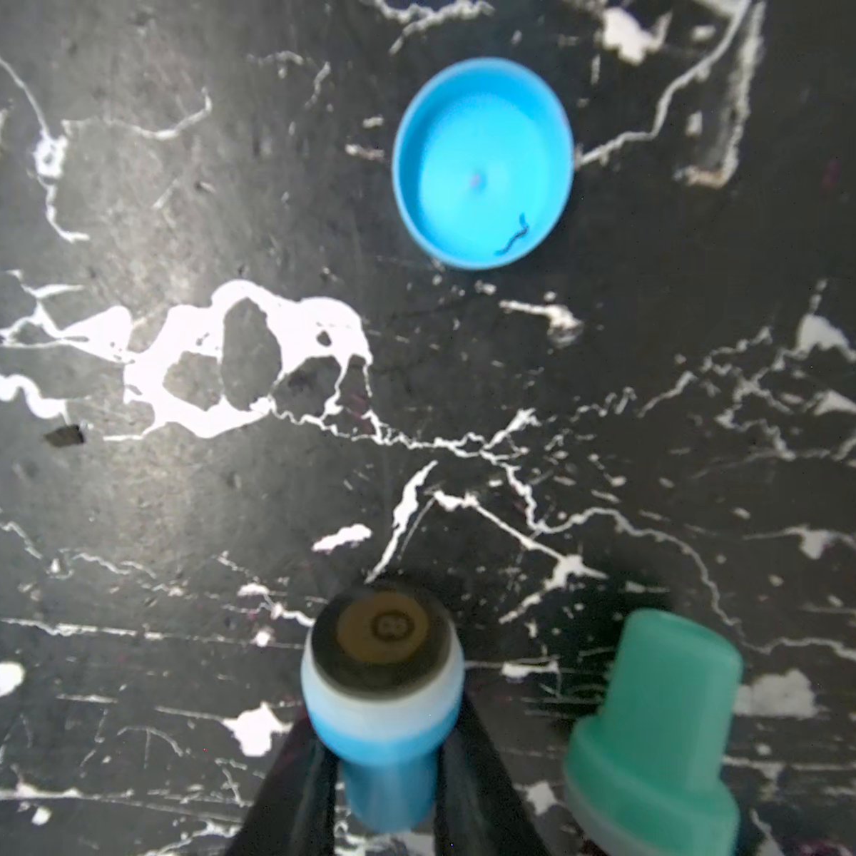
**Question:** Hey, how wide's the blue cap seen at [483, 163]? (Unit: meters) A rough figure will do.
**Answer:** 0.03m.

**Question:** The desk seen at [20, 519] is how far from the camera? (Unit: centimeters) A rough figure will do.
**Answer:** 9cm.

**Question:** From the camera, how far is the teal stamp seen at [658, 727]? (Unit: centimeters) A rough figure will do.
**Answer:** 8cm.

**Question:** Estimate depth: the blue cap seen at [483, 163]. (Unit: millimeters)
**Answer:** 75mm.

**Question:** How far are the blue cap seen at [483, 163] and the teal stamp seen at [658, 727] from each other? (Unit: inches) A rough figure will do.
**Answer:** 4in.

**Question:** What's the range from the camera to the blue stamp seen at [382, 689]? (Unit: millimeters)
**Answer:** 70mm.

